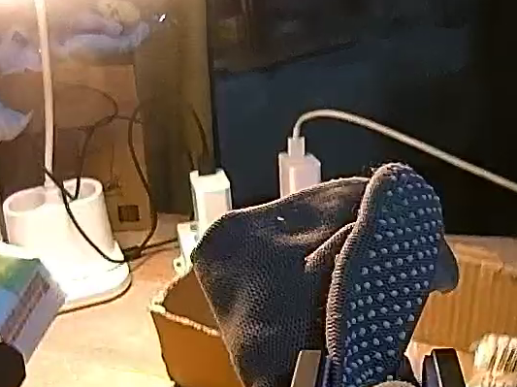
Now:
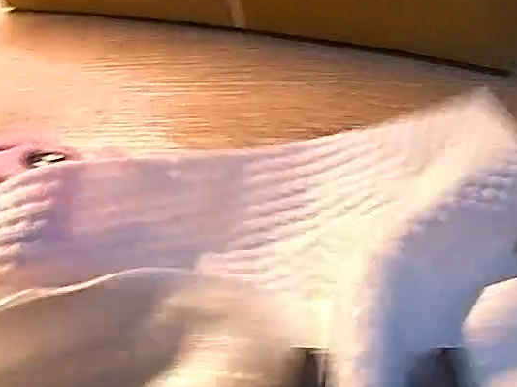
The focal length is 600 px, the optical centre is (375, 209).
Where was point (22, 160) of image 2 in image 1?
out of view
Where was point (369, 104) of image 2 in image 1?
out of view
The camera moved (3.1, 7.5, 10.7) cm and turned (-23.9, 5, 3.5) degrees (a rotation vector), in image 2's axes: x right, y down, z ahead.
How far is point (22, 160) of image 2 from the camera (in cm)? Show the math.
Match in image 1: out of view, so can't triangulate
Depth by eye ≈ 13.3 cm
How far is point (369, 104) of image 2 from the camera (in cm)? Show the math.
Match in image 1: out of view, so can't triangulate
Depth by eye ≈ 20.0 cm
